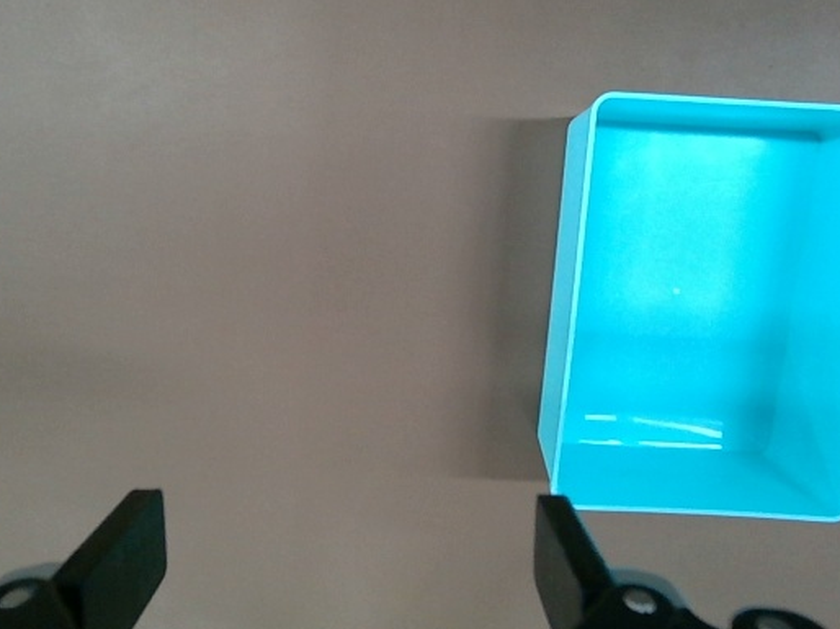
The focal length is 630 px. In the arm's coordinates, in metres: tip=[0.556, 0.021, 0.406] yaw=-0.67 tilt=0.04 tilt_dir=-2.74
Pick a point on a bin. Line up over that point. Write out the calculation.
Bin: pixel (564, 307)
Going straight down, the gripper lands at: (390, 273)
Gap right in the image: about 0.139 m
Gap up in the image: about -0.019 m
Image right, in the arm's axes = (cos(yaw), sin(yaw)) = (cos(-0.67), sin(-0.67)) = (0.784, -0.621)
Image up, in the arm's axes = (-sin(yaw), cos(yaw)) = (0.621, 0.784)
Move = gap right * image right + gap up * image up = 0.139 * (0.784, -0.621) + (-0.019) * (0.621, 0.784) = (0.097, -0.101) m
New position = tip + move = (0.556, 0.021) + (0.097, -0.101) = (0.653, -0.080) m
Length of the move = sqrt(0.097^2 + (-0.101)^2) = 0.140 m
Lined up to begin with (within 0.02 m)? 0.140 >= 0.02, so no
